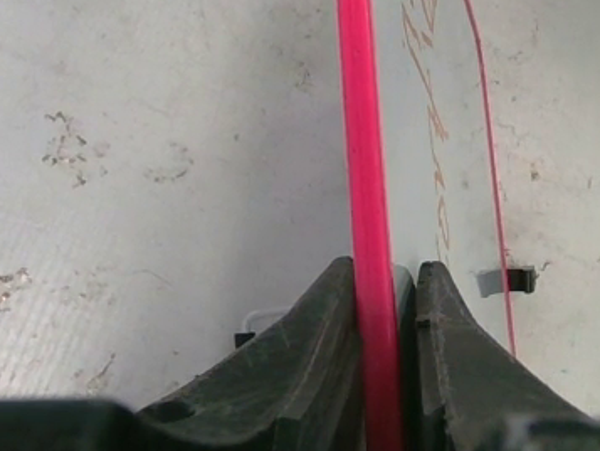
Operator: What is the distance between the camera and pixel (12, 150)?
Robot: approximately 363 mm
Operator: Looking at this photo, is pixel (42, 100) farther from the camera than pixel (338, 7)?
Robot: yes
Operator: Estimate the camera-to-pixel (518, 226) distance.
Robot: approximately 430 mm
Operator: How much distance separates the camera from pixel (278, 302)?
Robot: approximately 382 mm
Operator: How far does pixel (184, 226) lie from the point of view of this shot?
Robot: approximately 377 mm
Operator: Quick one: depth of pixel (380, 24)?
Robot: approximately 138 mm
